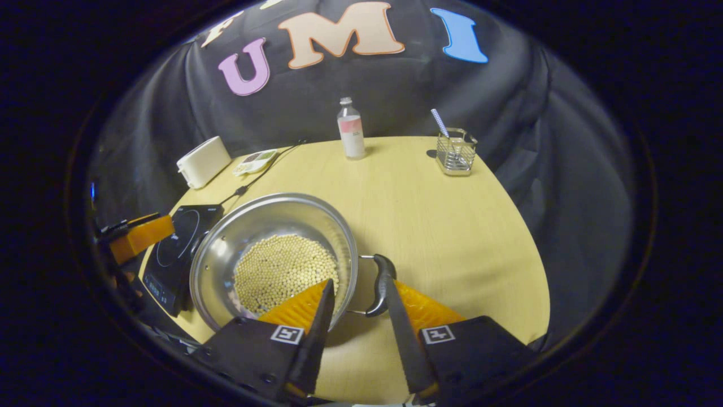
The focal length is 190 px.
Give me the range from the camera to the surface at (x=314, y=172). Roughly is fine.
It's roughly 46 centimetres from the lens.
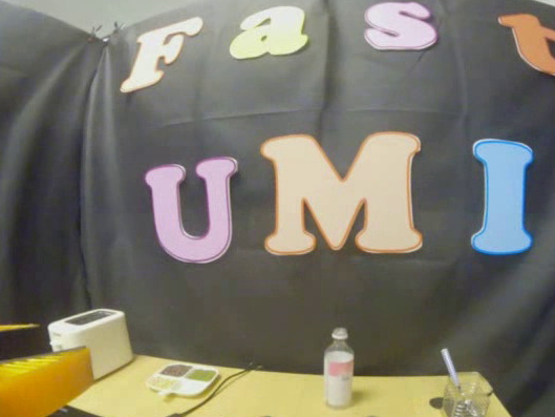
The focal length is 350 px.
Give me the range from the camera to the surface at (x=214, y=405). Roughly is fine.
It's roughly 56 centimetres from the lens.
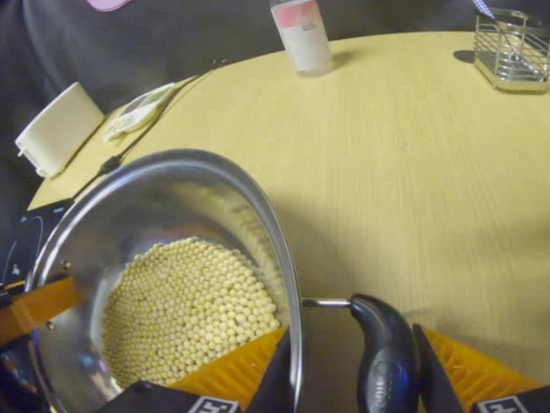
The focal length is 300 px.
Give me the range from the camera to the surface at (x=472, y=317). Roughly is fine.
It's roughly 12 centimetres from the lens.
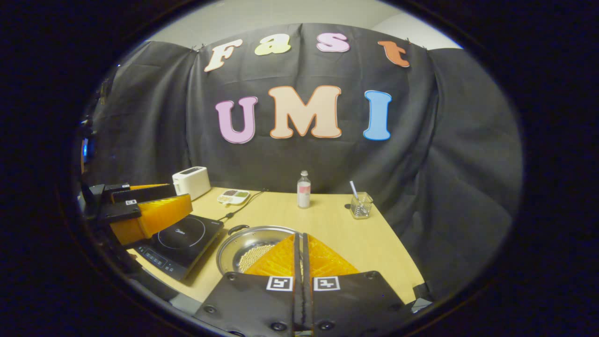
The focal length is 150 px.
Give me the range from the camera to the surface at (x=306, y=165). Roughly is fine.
It's roughly 79 centimetres from the lens.
